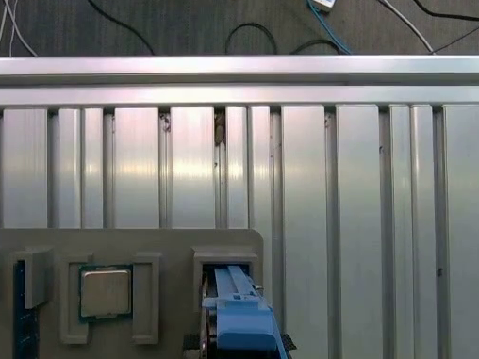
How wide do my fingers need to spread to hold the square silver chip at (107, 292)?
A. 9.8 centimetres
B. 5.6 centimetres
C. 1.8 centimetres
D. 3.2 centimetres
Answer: D
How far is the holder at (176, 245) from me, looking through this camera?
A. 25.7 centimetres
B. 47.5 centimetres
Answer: A
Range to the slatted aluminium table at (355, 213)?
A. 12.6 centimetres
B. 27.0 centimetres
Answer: B
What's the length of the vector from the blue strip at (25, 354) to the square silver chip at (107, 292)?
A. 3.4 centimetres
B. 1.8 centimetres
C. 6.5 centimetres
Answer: C
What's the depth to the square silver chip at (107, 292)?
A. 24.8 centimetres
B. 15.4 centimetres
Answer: A
